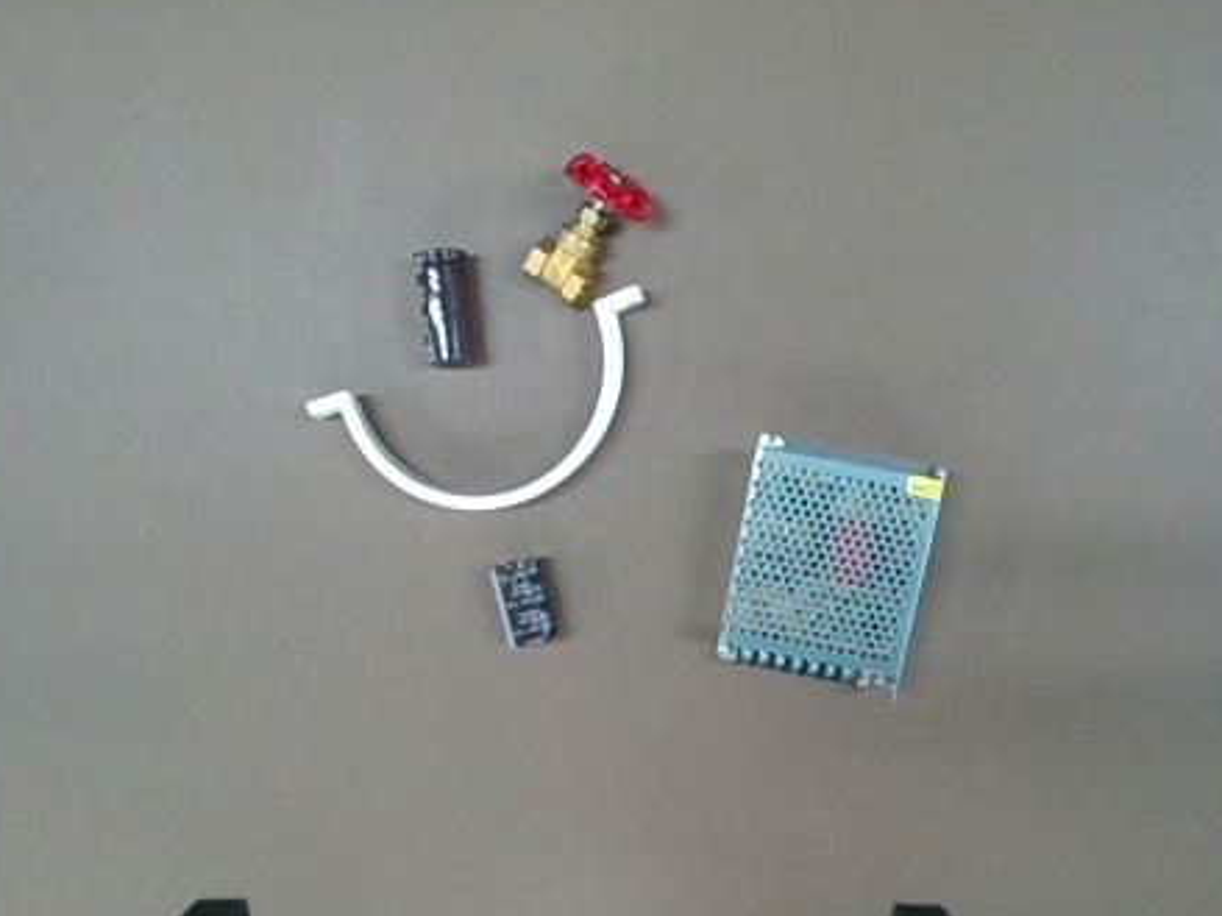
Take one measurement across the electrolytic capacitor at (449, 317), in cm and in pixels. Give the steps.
Real size ≈ 6.3 cm
Edges: (441, 250), (456, 366)
Size in pixels = sqrt((456 - 441)^2 + (366 - 250)^2) = 117 px
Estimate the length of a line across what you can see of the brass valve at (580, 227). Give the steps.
Real size ≈ 7.1 cm
Edges: (542, 282), (620, 173)
Size in pixels = sqrt((620 - 542)^2 + (282 - 173)^2) = 134 px
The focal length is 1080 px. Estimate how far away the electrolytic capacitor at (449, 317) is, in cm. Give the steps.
Distance from the camera = focal length * real size / size in pixels = 1080 * 6.3 / 117 = 58.2 cm
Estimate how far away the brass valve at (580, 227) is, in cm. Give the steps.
Distance from the camera = focal length * real size / size in pixels = 1080 * 7.1 / 134 = 57.2 cm
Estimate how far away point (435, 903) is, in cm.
66.6
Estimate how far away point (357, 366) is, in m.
0.62
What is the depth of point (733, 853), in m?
0.65
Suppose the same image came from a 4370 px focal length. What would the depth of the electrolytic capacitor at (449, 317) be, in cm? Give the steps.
Distance from the camera = focal length * real size / size in pixels = 4370 * 6.3 / 117 = 235.3 cm
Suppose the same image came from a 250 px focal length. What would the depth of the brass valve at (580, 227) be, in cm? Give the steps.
Distance from the camera = focal length * real size / size in pixels = 250 * 7.1 / 134 = 13.2 cm
